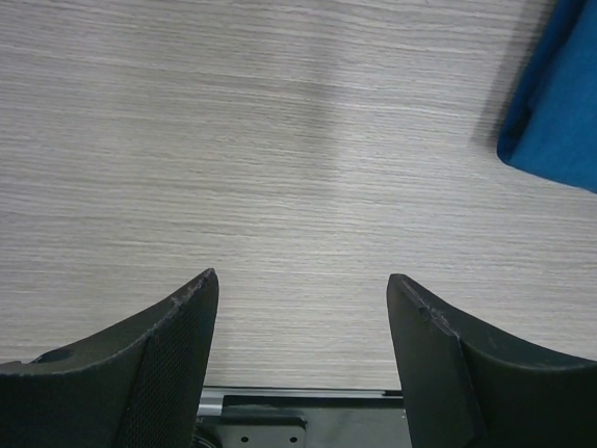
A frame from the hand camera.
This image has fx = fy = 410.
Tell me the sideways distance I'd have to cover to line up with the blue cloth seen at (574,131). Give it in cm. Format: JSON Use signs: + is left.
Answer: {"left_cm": -16.1}
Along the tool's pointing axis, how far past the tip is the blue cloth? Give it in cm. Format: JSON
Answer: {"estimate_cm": 11.8}
